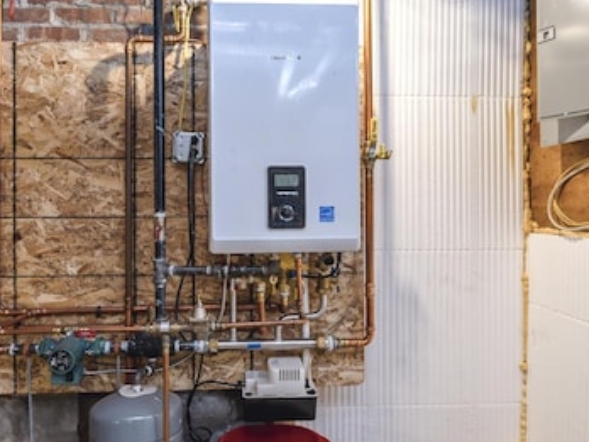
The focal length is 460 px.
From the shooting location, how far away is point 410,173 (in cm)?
184

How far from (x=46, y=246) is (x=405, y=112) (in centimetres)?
143

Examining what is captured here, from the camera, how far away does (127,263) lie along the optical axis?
1.58m

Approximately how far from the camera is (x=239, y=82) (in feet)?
4.49

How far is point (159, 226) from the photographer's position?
1501 mm

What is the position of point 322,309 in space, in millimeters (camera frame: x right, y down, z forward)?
(92, 312, 1645)

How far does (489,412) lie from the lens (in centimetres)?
190

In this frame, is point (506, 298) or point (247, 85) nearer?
point (247, 85)

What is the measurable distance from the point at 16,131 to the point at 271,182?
37.6 inches

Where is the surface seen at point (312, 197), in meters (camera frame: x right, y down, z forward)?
(0.05, -0.07, 1.40)

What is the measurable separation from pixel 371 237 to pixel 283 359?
1.77 feet

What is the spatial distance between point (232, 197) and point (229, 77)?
1.17 feet

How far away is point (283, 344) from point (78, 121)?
1.07 m

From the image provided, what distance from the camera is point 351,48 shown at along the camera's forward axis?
142 cm

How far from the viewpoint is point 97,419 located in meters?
1.34

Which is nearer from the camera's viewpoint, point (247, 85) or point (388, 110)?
point (247, 85)

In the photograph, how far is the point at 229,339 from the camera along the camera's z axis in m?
1.61

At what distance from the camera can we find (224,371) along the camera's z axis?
1658 millimetres

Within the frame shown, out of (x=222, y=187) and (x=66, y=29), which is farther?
(x=66, y=29)

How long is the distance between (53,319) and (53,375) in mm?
251

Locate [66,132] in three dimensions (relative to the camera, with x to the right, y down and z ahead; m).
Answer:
(-0.82, -0.31, 1.59)
